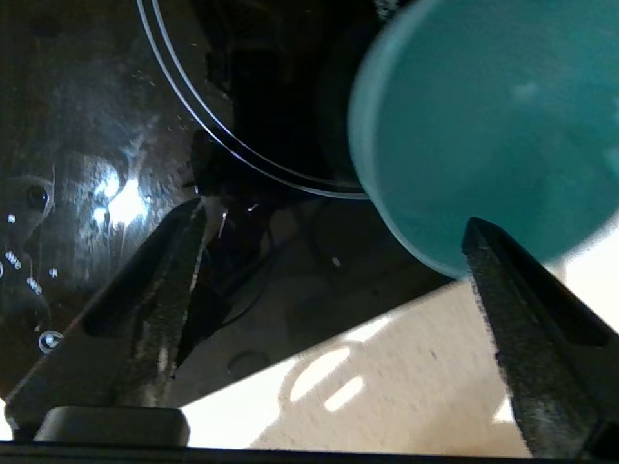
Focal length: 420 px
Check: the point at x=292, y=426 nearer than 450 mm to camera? yes
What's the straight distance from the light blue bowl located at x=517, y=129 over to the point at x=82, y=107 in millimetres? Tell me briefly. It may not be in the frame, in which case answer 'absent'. Around 185 mm, point to point.
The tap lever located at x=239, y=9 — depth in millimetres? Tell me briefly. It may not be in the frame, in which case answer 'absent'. absent
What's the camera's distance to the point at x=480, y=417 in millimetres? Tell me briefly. It's 276 mm away.
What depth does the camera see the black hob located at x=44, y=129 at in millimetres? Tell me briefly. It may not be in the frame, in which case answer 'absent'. About 172 mm from the camera.
